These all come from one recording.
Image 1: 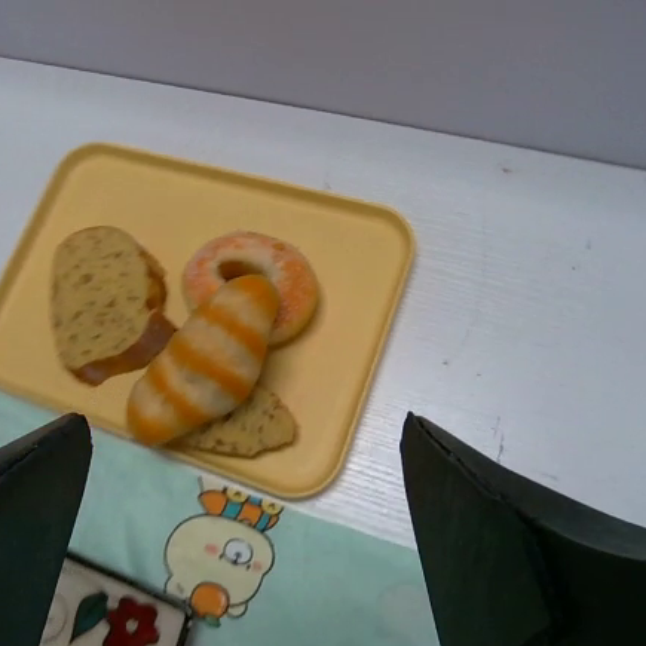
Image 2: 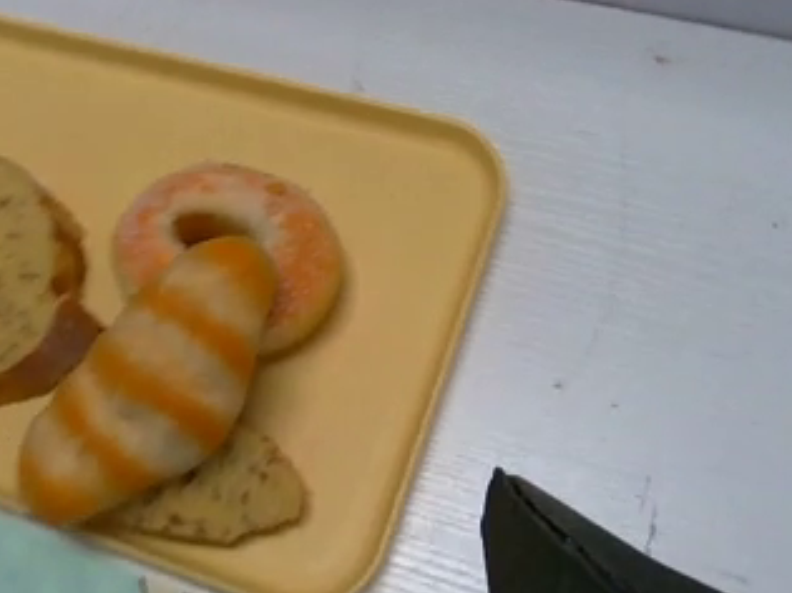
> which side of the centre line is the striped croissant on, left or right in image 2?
left
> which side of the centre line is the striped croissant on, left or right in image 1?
left
